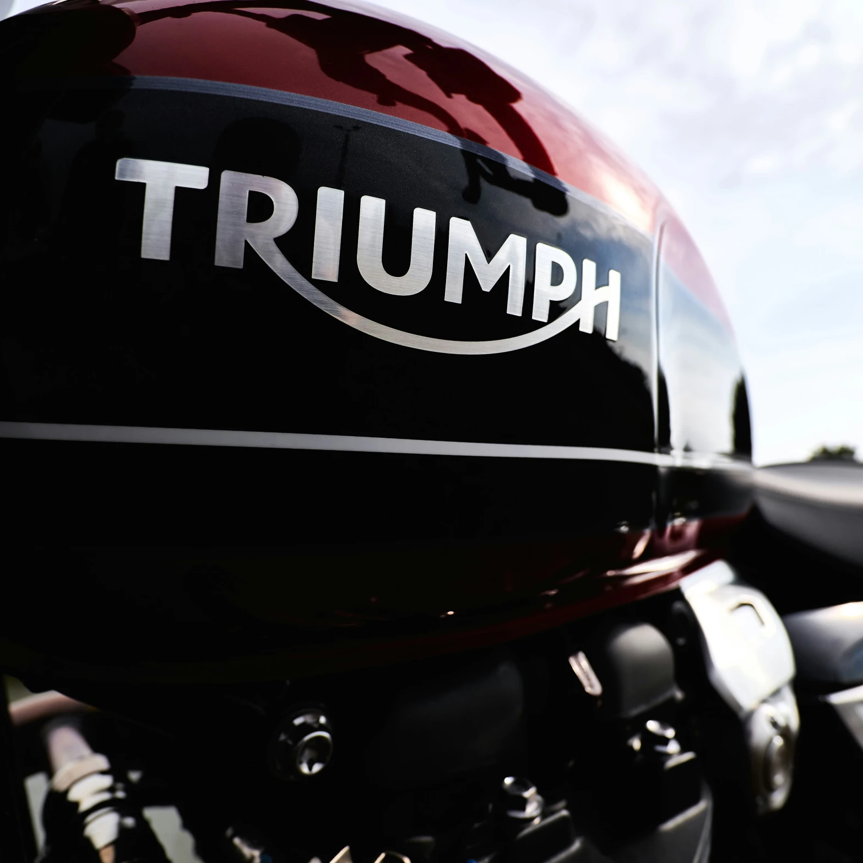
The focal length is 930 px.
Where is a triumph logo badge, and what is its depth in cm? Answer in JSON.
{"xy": [368, 255], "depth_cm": 31.5}
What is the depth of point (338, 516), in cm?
31.3
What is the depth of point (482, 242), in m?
0.338
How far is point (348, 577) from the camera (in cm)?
32.0
